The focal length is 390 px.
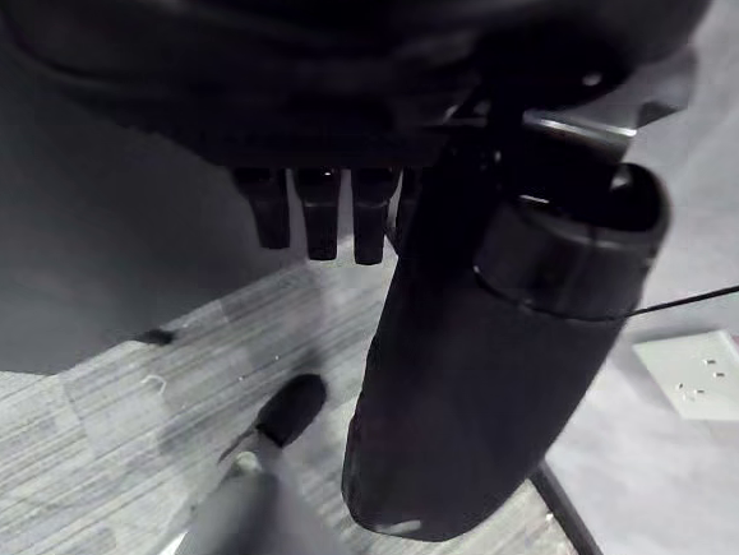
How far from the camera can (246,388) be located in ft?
2.058

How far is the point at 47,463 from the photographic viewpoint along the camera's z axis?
0.549 m

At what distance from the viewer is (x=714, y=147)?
9.92 inches

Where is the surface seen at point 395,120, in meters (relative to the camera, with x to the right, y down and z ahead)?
(0.004, -0.025, 0.061)

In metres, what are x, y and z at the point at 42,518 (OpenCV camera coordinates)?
(-0.448, 0.331, 0.529)

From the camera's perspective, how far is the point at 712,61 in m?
0.233

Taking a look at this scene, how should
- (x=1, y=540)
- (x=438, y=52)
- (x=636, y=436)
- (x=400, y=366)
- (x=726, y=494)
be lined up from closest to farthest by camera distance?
(x=438, y=52) < (x=400, y=366) < (x=726, y=494) < (x=636, y=436) < (x=1, y=540)

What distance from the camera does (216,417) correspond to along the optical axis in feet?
1.984

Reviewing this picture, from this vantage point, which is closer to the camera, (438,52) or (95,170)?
(438,52)

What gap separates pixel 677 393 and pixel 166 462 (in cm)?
65.1

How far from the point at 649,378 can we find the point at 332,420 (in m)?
0.451

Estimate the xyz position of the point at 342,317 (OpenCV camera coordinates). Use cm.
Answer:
(-4.9, 7.3, 70.1)

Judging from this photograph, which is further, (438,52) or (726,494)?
(726,494)

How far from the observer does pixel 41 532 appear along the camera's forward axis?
0.524 m

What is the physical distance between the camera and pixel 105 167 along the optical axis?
0.514 ft

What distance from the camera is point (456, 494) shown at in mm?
83

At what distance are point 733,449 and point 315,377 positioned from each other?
0.529 m

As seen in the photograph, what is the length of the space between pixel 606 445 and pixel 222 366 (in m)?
0.565

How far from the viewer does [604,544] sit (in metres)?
0.600

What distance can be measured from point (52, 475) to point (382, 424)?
694 mm

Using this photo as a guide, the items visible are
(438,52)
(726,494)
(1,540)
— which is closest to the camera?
(438,52)

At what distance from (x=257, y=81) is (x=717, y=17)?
305 mm
